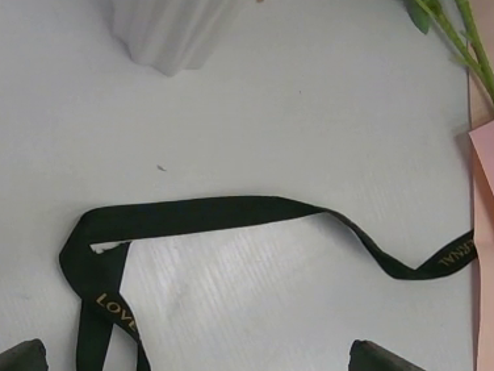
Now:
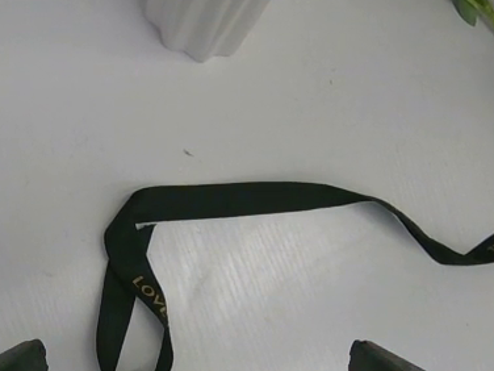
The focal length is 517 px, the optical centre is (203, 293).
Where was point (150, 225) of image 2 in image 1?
[126, 242]
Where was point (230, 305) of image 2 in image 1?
[209, 318]
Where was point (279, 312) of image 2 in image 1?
[257, 322]
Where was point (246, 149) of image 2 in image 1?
[218, 162]
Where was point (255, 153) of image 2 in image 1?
[227, 165]
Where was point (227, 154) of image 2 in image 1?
[200, 167]
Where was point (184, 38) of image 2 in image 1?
[153, 53]
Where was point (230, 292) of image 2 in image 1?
[209, 305]
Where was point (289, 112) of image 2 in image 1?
[259, 124]
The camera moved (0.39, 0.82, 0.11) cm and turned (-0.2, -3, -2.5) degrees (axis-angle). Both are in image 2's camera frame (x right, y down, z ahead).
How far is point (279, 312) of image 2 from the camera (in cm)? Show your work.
In image 1: (257, 322)
Lens distortion: small
With the camera's turn undone = (257, 322) rotated by (0.2, 3, 2.5) degrees = (283, 323)
Shift in y = 323 - 312 = 11 px
Pixels from centre = 323 - 293 = 30 px
Depth = (focal length * move down - pixels from centre * move ahead) / shift = (517 * 0.82 - 30 * 0.11) / 11 = (423.94 - 3.3) / 11 = 420.64 / 11 = 38.2 cm
